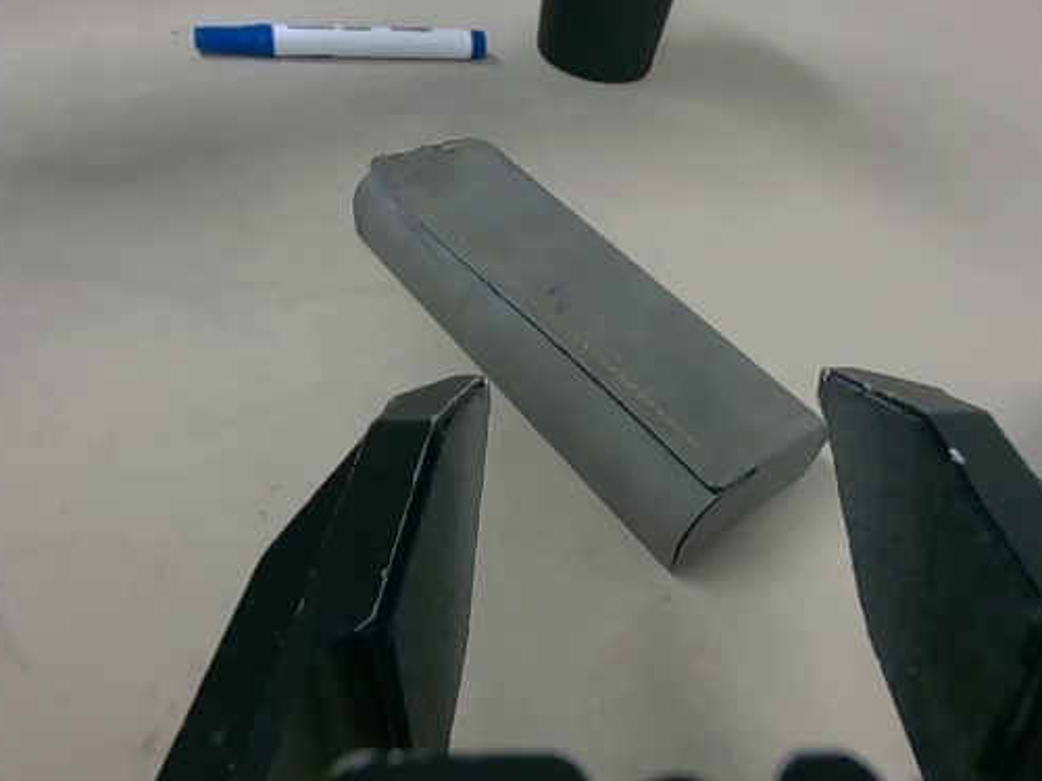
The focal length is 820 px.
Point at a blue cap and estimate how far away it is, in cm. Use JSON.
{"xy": [253, 42], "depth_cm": 35.5}
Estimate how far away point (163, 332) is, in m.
0.227
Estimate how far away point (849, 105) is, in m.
0.441
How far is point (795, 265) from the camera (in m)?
0.313
